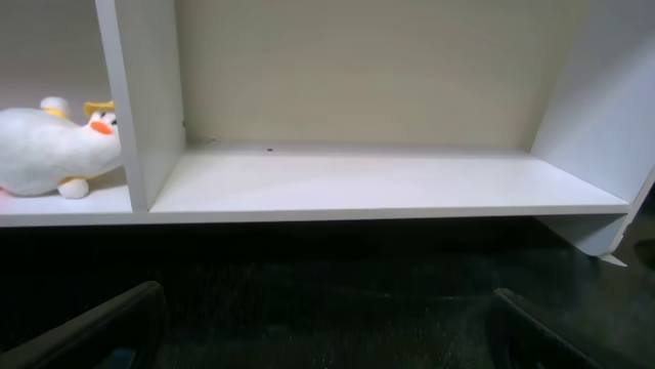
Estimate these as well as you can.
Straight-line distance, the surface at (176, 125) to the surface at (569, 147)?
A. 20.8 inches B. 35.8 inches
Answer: A
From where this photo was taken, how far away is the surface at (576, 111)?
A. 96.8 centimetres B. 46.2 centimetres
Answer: B
